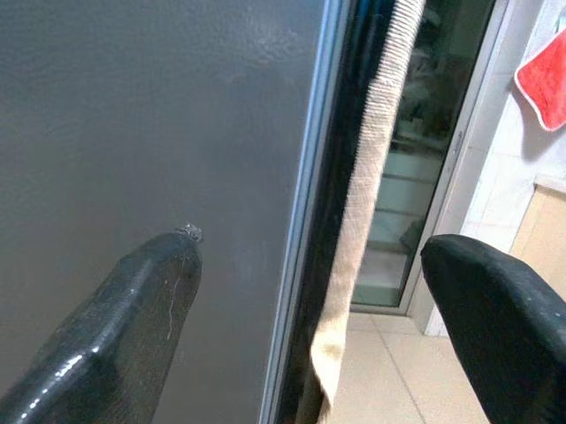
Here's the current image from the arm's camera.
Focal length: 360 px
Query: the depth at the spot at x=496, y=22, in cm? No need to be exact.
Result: That's 108cm.
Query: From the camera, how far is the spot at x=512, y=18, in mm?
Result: 1063mm, roughly.
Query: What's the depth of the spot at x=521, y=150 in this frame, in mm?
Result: Close to 1148mm.
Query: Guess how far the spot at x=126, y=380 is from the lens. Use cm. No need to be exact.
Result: Estimated at 6cm.
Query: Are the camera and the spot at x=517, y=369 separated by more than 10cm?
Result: no
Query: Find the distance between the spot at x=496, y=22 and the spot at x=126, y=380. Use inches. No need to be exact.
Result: 54in
